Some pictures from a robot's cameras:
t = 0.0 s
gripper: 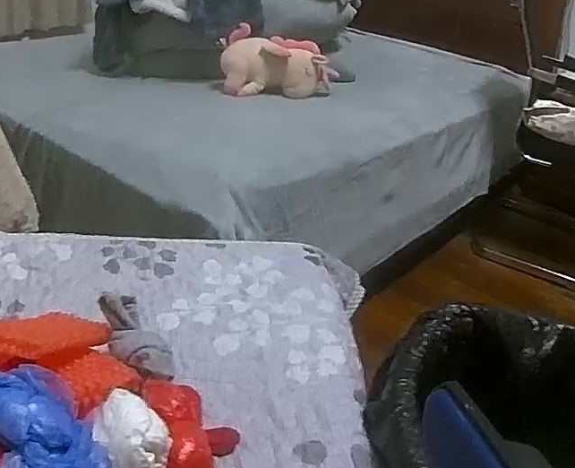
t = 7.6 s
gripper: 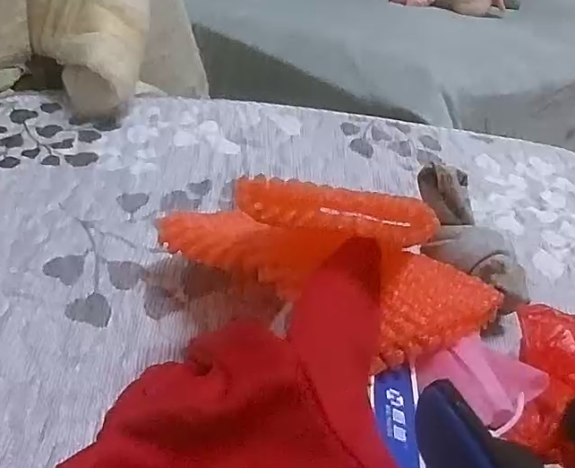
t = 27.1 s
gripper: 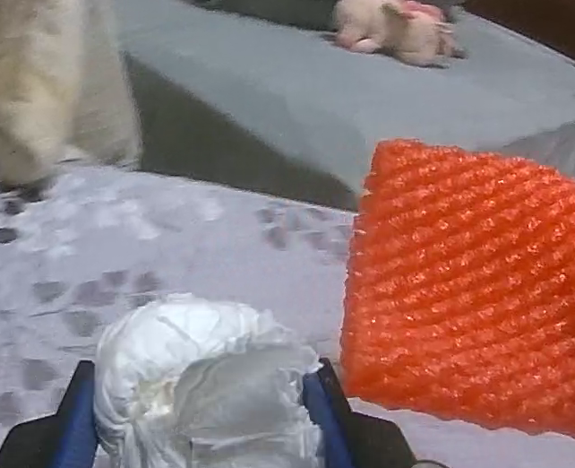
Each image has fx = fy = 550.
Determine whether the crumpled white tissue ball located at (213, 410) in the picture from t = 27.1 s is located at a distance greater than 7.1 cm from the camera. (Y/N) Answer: Y
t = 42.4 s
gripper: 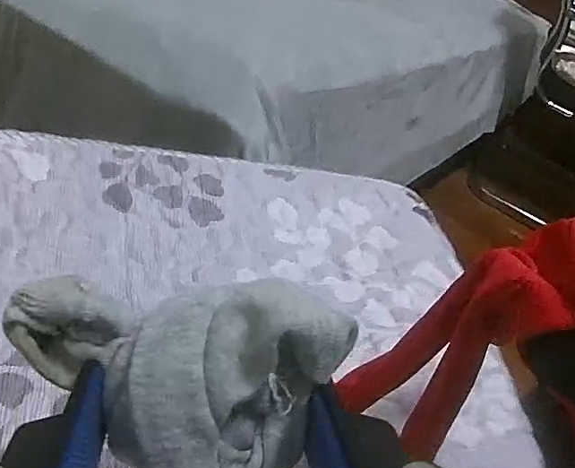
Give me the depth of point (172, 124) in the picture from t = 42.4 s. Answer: 62 cm
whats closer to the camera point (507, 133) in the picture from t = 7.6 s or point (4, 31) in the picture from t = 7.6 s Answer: point (4, 31) in the picture from t = 7.6 s
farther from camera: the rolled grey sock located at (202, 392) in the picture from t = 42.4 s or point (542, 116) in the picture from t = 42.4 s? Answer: point (542, 116) in the picture from t = 42.4 s
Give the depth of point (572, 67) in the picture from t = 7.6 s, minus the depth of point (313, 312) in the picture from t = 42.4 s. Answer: 90 cm
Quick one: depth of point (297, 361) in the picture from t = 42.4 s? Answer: 11 cm
